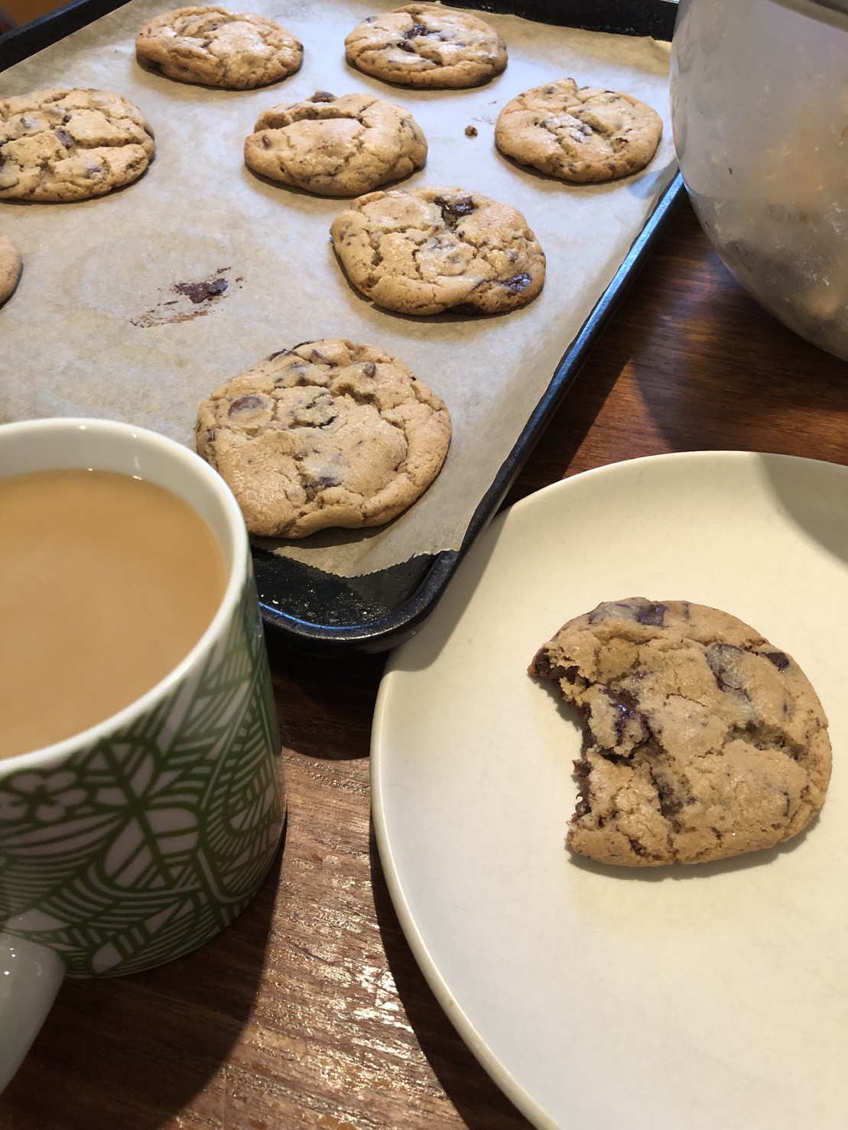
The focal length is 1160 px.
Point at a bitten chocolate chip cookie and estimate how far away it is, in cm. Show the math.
Pixel: (685, 735)
Opposite edges: (566, 624), (794, 834)
Size in the image = √((794 - 566)² + (834 - 624)²) = 310 px
Actual size ≈ 8.0 cm
Distance = focal length · actual size / size in the image = 1160 · 8.0 / 310 = 29.9 cm
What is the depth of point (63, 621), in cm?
22.3
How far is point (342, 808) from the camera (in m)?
0.31
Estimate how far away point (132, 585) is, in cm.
22.7
